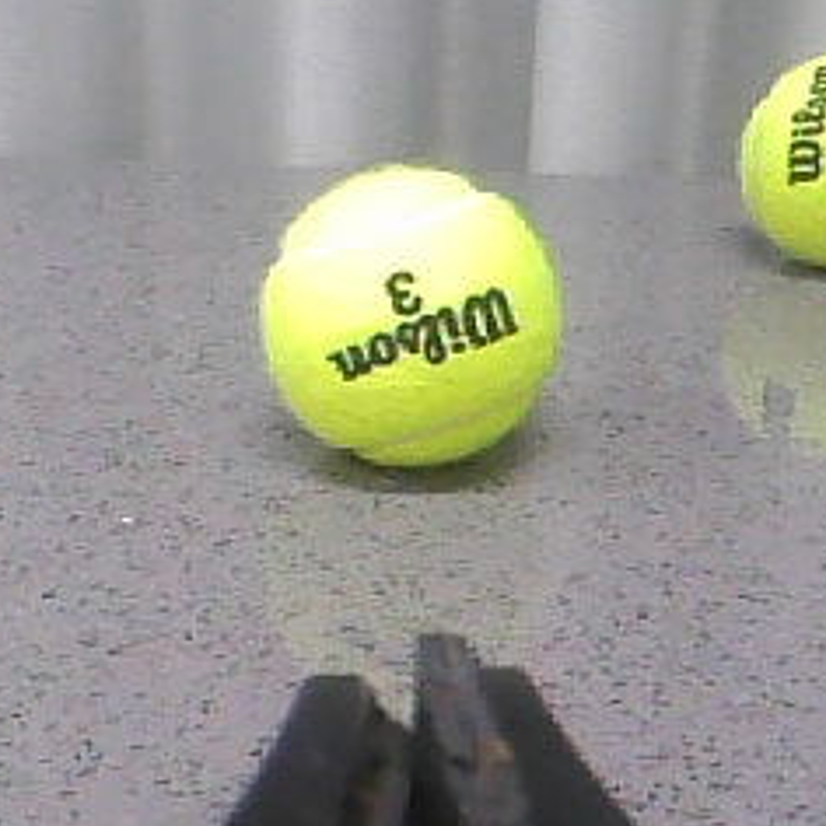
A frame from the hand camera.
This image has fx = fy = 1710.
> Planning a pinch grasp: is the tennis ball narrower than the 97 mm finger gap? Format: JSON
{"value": true}
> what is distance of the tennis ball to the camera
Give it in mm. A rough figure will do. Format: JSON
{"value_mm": 363}
